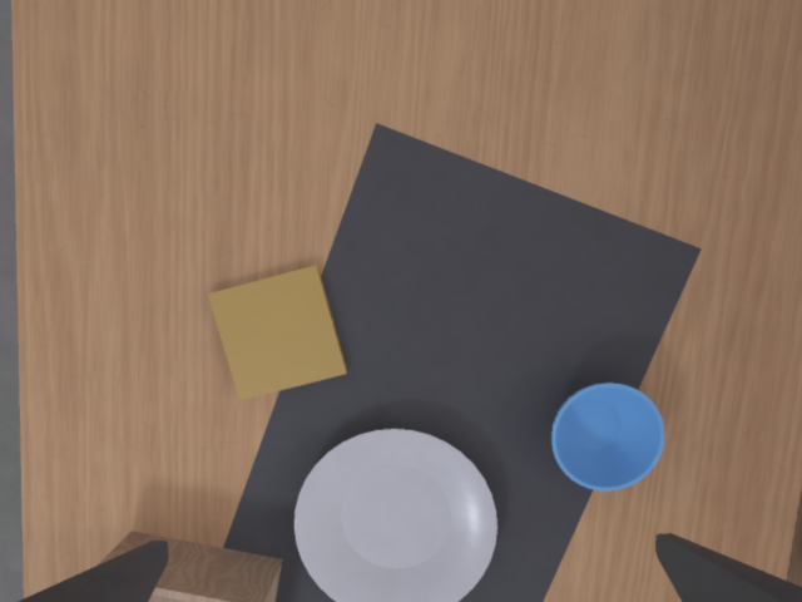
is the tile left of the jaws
yes
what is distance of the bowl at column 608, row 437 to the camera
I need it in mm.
393 millimetres
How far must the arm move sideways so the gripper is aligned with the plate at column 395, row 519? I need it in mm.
9 millimetres to the left
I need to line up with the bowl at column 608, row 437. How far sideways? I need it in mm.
165 millimetres to the right
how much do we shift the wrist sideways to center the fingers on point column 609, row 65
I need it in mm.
155 millimetres to the right
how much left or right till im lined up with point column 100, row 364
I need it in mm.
255 millimetres to the left
